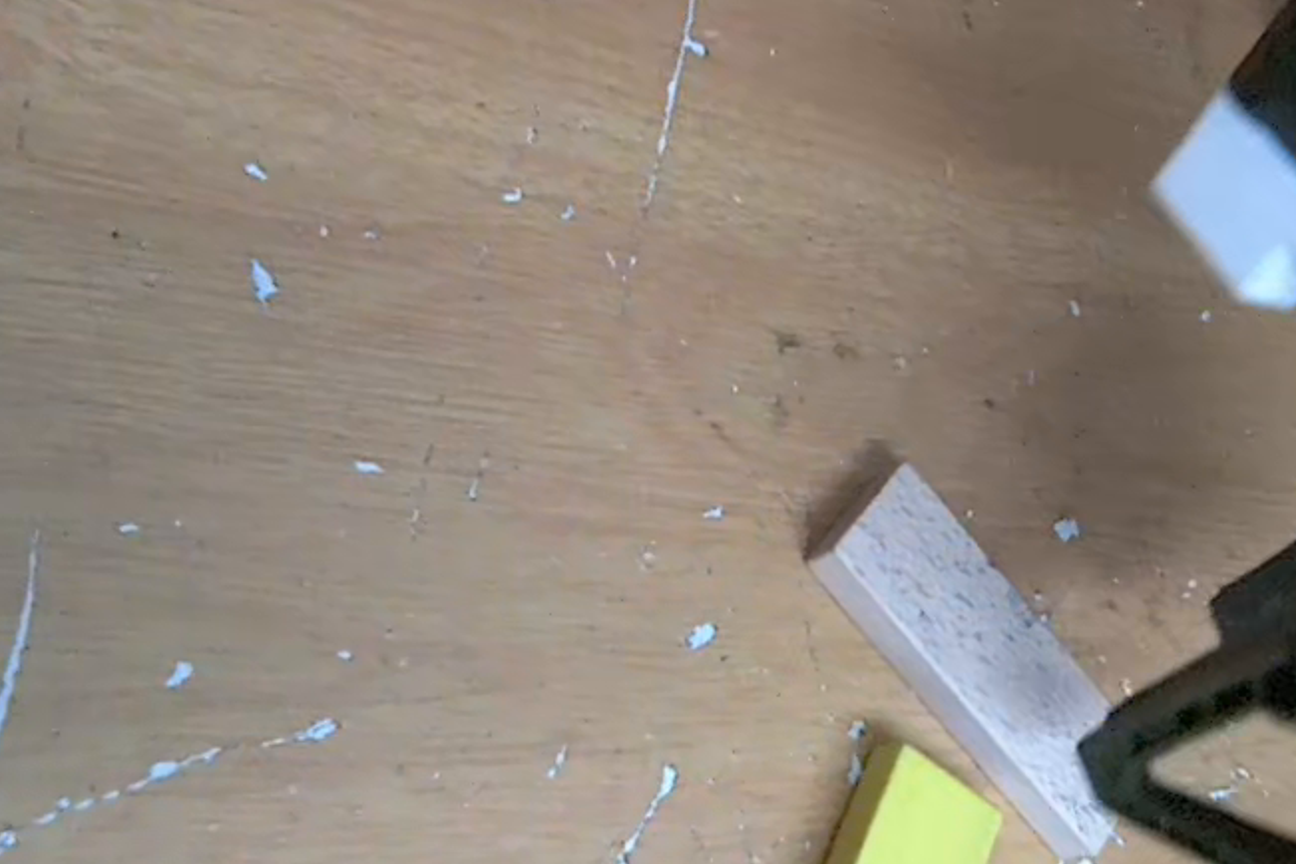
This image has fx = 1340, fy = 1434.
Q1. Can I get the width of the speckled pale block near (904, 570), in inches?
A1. 1.3 inches

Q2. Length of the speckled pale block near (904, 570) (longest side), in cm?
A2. 8.1 centimeters

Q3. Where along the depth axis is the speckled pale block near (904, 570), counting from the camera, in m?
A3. 0.293 meters

